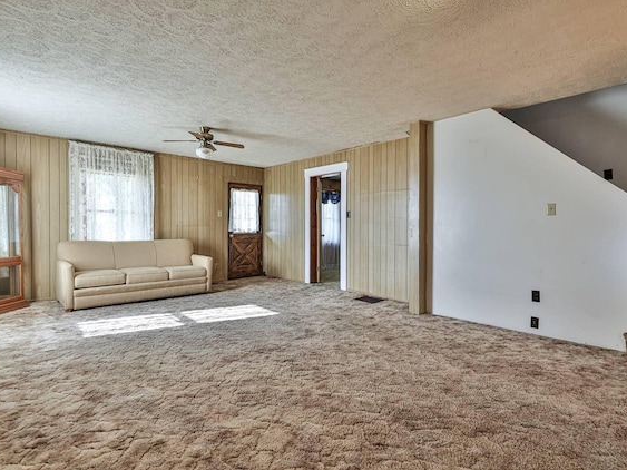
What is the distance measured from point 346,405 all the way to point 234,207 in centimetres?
597

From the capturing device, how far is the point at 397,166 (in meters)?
5.21

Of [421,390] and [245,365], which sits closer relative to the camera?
[421,390]

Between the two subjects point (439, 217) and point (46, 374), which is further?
point (439, 217)

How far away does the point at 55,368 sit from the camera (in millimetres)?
2763

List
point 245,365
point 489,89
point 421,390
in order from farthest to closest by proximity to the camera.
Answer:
point 489,89 > point 245,365 > point 421,390

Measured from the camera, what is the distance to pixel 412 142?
439cm

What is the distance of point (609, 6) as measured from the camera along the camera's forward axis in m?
1.97

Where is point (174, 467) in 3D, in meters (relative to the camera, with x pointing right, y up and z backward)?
(-0.64, -1.08, -1.60)

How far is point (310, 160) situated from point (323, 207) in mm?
3056

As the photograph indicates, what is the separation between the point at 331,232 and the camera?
10103 millimetres

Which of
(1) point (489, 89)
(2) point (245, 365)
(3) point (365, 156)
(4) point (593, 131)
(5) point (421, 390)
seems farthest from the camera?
(3) point (365, 156)

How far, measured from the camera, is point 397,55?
104 inches

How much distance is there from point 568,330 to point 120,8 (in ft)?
15.0

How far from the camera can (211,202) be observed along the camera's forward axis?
23.4ft

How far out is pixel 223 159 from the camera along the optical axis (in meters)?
6.91

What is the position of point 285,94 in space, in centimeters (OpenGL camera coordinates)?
(-28, 146, -350)

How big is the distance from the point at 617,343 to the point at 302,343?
2.92m

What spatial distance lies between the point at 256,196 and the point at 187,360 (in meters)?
5.34

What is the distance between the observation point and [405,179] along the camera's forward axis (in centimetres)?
506

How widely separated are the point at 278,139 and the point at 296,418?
426 cm

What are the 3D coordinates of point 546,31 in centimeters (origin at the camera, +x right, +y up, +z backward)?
(161, 140, -227)
